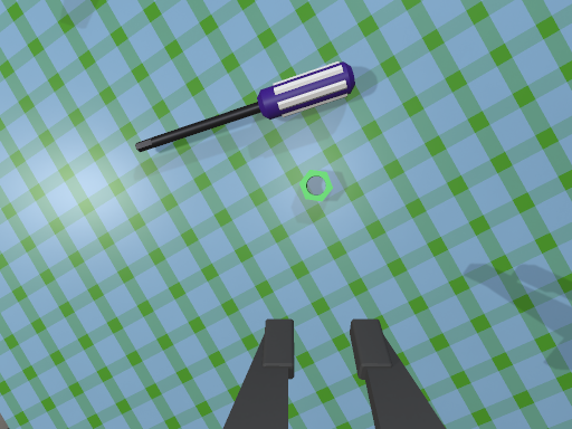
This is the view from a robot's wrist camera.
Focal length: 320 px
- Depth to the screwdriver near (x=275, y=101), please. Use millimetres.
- 161 mm
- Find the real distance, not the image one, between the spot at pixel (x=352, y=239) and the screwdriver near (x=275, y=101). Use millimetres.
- 86 mm
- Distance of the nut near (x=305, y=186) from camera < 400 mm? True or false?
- true
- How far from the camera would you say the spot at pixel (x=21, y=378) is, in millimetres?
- 213 mm
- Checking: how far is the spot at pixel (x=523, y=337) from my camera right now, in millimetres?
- 172 mm
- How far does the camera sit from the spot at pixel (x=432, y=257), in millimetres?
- 174 mm
